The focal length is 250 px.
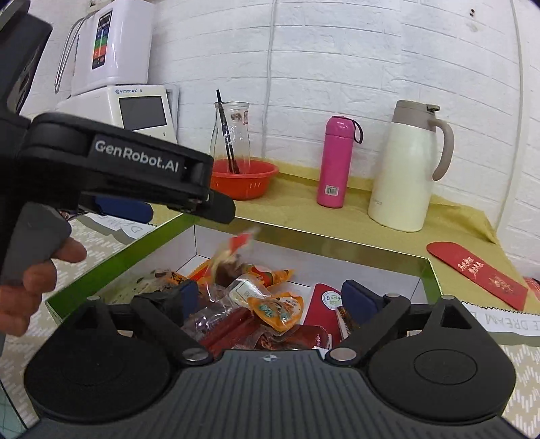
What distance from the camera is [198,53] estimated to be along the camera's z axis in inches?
24.04

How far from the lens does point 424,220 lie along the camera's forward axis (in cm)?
47.4

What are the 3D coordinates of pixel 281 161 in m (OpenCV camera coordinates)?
(0.028, -0.151, 0.644)

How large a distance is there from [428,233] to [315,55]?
1.598 ft

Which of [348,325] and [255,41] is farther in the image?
[255,41]

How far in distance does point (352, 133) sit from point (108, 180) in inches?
20.06

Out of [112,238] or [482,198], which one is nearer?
[112,238]

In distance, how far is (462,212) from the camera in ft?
1.585

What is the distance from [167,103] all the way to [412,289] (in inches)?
30.50

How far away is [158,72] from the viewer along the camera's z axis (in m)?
0.677

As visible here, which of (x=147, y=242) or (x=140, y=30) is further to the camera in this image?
(x=140, y=30)

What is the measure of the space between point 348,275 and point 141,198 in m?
0.224

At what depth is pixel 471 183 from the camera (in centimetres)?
47.5

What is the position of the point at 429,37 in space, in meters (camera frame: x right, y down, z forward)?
(0.376, -0.433, 0.389)

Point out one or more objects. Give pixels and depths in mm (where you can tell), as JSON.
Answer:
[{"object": "orange packet", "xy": [278, 312]}, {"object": "box", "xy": [428, 270], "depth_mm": 215}]

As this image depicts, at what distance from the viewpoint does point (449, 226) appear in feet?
1.631

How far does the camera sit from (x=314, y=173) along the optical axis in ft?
2.007

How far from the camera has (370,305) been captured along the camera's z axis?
9.8 centimetres
